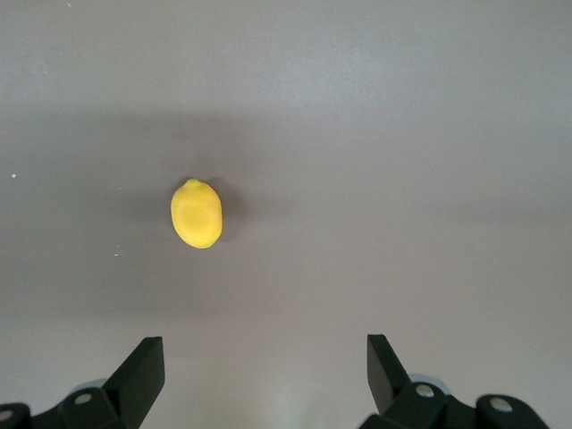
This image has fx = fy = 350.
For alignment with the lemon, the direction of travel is left.
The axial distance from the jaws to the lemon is 259 millimeters.
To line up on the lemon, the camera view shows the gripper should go up.
